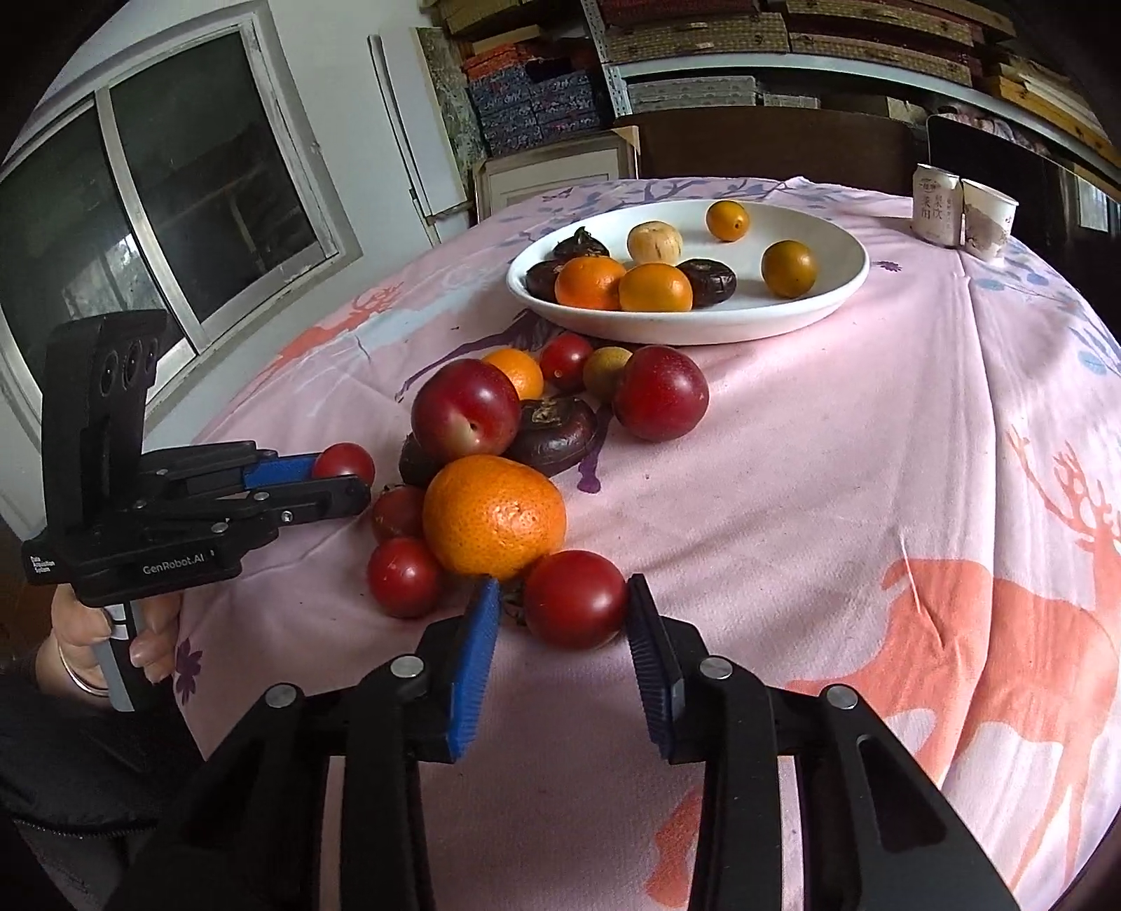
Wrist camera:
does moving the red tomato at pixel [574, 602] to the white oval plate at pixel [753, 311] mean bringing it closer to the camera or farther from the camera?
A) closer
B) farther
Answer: B)
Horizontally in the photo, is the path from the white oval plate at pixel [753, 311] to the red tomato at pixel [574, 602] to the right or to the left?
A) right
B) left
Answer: B)
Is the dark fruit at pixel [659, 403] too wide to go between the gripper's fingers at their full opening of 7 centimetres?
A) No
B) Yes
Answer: A)
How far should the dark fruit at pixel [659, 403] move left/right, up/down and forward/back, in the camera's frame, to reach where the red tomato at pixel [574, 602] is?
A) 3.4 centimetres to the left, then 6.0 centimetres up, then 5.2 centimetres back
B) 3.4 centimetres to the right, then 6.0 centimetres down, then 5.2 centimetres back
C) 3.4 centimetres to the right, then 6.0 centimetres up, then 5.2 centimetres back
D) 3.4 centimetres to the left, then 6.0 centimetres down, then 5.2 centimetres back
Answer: D)
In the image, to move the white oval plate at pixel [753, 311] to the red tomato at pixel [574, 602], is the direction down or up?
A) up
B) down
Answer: B)
